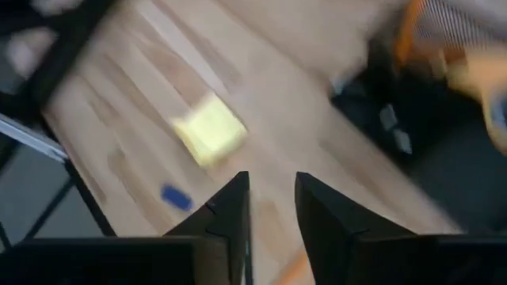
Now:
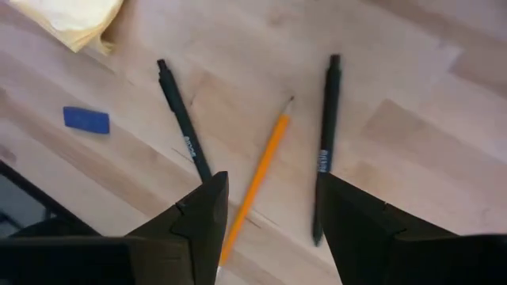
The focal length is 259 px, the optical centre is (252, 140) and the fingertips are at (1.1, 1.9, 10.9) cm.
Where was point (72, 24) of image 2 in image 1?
[204, 149]
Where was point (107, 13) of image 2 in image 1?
[221, 145]
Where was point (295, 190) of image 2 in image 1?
out of view
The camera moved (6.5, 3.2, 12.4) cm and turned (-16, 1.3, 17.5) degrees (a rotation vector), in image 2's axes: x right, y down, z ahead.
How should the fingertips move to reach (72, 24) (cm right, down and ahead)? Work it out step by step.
Same point in image 1: (204, 149)
Lens distortion: small
With the camera's turn undone = (204, 149) rotated by (16, -1.3, -17.5) degrees = (191, 92)
Parallax in x = 191 - 72 = 119 px
Pixels from centre = 191 - 252 = -61 px
Depth = (focal length * move right - pixels from centre * move ahead) / parallax = (259 * 6.5 - (-61) * 12.4) / 119 = (1683.5 - (-756.4)) / 119 = 2439.9 / 119 = 20.5 cm
Right of the camera ≈ -14.4 cm
Down from the camera ≈ -9.3 cm
From the fingertips = (right, down, depth) - fingertips = (-14.4, -9.3, 20.5) - (1.1, 1.9, 10.9) = (-15.5, -11.2, 9.6) cm
Between the fingers? no
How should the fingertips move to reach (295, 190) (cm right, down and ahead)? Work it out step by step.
Same point in image 1: out of view, so can't triangulate
Depth by eye ≈ 20.4 cm
Right of the camera = (x - centre x) * depth / focal length = (295 - 252) * 20.4 / 259 = 3.4 cm
Down from the camera = (y - centre y) * depth / focal length = (190 - 140) * 20.4 / 259 = 3.9 cm
From the fingertips = (right, down, depth) - fingertips = (3.4, 3.9, 20.4) - (1.1, 1.9, 10.9) = (2.3, 2.0, 9.5) cm
Between the fingers? no
